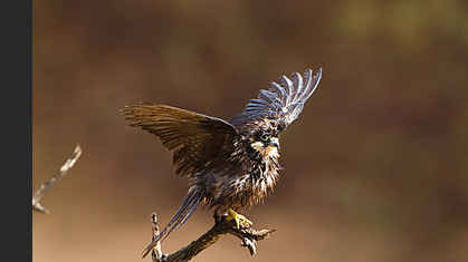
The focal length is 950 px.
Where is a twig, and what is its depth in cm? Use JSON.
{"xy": [54, 180], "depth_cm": 160.9}
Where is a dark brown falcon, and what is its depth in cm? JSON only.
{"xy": [227, 147], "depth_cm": 174.5}
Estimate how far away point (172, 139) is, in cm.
174.0
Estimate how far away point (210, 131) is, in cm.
172.0
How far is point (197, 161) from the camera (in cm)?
177.6
